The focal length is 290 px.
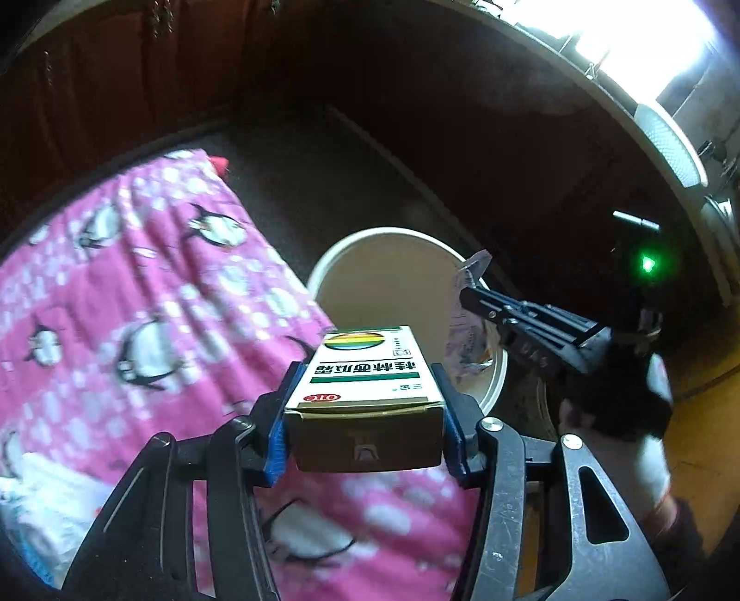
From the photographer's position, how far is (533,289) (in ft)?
3.04

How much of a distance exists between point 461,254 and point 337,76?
1019 mm

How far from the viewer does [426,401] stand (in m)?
0.08

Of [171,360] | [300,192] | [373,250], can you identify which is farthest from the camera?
[300,192]

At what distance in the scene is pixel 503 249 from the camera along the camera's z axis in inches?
37.64

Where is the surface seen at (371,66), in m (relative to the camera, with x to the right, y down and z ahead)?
(0.021, -0.990, 0.893)

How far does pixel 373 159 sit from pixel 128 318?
3.924 feet

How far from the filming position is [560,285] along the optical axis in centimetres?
83.1

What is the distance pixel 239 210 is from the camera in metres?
0.21

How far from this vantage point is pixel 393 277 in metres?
0.44

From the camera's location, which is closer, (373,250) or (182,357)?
(182,357)

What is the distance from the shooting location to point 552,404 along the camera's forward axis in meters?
0.59

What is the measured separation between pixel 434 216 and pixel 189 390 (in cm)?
109.3

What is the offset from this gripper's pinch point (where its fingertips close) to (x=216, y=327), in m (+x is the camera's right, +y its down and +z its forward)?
(-0.096, -0.019, 0.034)

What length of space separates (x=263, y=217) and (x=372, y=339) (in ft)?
2.78

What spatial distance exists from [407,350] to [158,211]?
223mm

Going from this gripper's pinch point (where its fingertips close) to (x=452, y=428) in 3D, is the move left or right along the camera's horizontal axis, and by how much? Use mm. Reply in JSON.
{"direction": "right", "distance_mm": 26}

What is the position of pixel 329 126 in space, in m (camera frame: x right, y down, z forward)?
(-0.178, -0.845, 1.176)

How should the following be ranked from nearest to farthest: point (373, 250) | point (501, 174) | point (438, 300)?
point (373, 250) < point (438, 300) < point (501, 174)

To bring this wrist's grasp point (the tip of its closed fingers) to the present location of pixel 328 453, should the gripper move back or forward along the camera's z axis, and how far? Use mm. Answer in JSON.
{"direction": "back", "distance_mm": 48}

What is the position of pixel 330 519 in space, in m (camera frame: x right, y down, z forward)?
(-0.020, 0.119, 0.123)

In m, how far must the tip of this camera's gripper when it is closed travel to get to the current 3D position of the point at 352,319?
0.39

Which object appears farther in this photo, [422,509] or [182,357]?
[182,357]

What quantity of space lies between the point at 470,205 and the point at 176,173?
3.210ft

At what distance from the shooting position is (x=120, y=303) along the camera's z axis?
0.487ft

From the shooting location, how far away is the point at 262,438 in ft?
0.23

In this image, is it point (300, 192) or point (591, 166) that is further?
point (300, 192)
